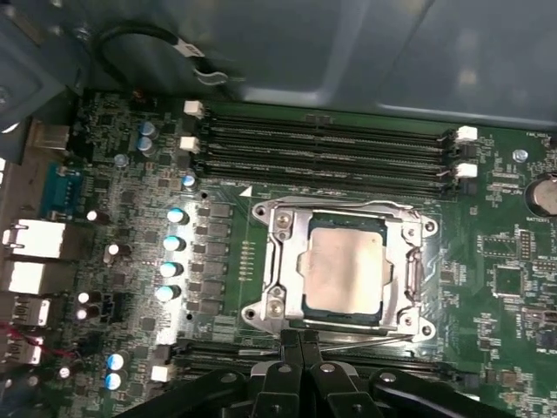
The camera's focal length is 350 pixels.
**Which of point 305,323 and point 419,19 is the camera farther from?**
Point 305,323.

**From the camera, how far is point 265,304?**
About 0.179 m.

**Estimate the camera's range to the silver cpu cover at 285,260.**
About 0.183 m.

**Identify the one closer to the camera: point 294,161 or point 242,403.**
Point 242,403.

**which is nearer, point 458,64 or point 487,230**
Point 458,64.

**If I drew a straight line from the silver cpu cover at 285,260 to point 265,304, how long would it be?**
About 0.025 m.

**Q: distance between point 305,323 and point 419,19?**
About 0.145 m.

